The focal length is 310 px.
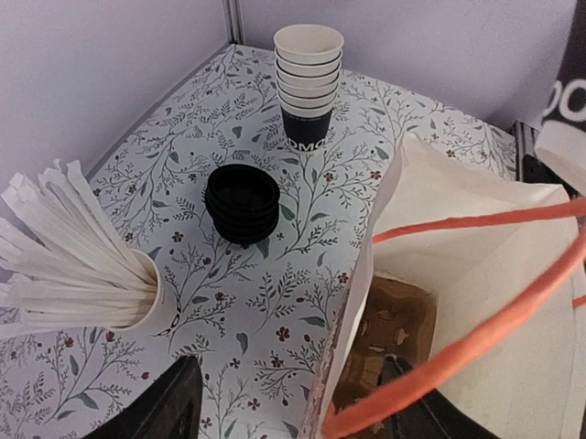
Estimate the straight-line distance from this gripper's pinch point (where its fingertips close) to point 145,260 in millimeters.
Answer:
250

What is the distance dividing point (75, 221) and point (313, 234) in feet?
0.97

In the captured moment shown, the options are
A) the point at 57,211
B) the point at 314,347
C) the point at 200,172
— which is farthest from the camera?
the point at 200,172

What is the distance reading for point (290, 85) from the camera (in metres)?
0.38

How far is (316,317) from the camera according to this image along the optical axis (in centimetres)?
36.7

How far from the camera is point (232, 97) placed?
582 millimetres

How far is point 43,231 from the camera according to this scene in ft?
0.62

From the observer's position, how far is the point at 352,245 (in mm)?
416

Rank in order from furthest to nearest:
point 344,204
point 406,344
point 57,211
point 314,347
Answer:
1. point 344,204
2. point 314,347
3. point 406,344
4. point 57,211

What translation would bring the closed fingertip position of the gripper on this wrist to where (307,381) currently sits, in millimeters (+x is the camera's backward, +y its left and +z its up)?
(-233, -19, -142)

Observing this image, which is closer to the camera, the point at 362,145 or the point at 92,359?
the point at 92,359

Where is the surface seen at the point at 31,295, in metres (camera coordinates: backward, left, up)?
(-0.181, 0.203, -0.063)

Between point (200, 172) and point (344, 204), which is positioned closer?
point (344, 204)

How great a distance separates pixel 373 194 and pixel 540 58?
0.47 m

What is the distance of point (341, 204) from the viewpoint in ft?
1.48

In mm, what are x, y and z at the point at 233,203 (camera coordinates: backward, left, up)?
(-377, 69, 14)

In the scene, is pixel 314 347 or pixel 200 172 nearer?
pixel 314 347

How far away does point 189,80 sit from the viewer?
0.62 m

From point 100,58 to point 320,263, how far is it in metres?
0.50

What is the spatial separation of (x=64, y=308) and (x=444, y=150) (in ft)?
1.93

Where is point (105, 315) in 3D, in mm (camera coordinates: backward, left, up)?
(-249, 174, -94)

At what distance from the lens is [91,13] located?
36.2 cm

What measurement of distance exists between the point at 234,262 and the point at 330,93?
259 mm

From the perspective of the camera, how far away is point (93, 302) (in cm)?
23.9

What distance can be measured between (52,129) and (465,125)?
758 mm

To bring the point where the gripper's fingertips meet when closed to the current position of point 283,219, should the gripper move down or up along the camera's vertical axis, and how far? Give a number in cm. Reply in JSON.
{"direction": "up", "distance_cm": 4.6}

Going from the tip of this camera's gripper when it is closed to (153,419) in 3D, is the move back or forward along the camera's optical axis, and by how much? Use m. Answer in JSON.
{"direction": "back", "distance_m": 0.036}
